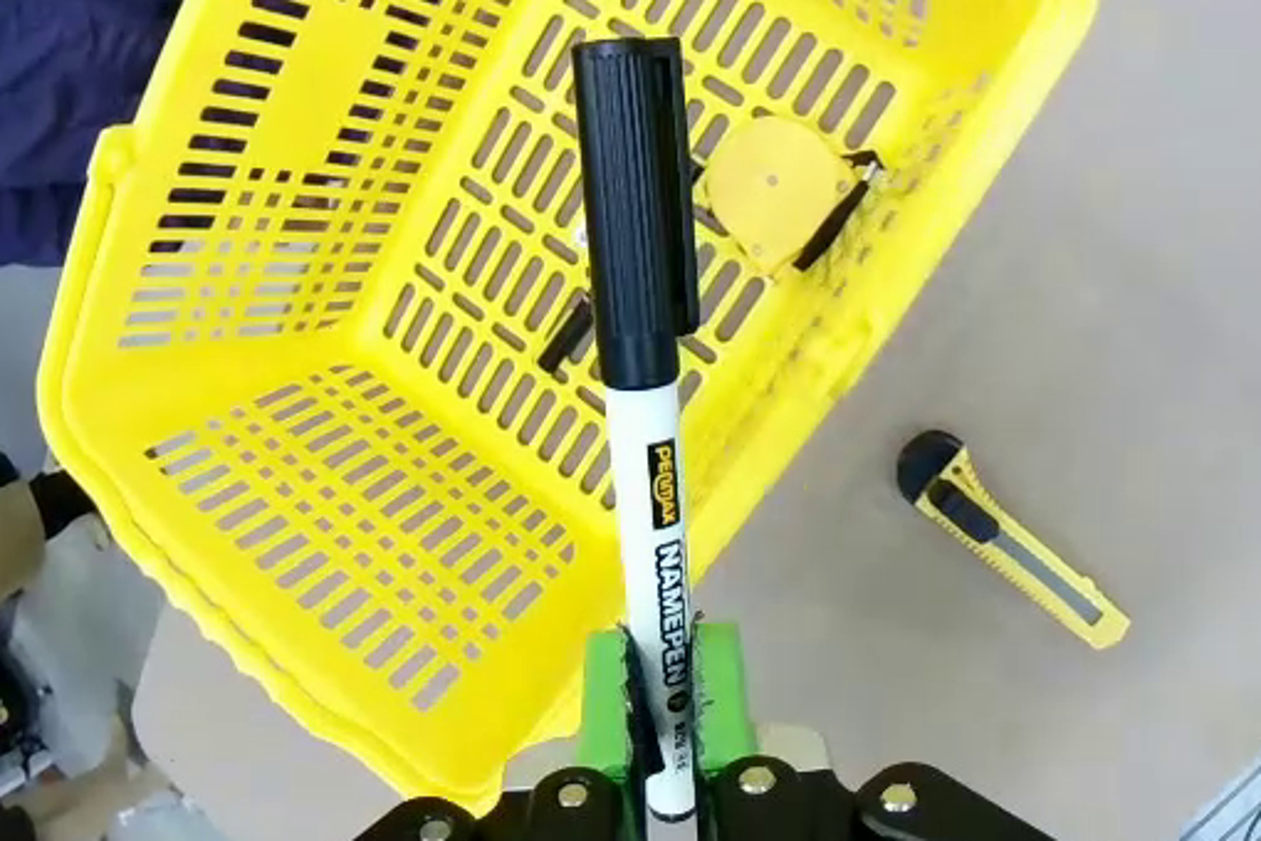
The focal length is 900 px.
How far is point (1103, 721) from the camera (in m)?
0.39
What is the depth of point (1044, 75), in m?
0.18
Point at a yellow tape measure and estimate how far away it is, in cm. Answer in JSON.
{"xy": [772, 189], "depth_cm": 37.0}
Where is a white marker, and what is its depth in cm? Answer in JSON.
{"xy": [656, 557], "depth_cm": 13.0}
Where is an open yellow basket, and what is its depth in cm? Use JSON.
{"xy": [312, 110], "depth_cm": 34.7}
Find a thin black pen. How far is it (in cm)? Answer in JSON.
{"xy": [562, 332], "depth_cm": 43.1}
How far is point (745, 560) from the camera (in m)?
0.44
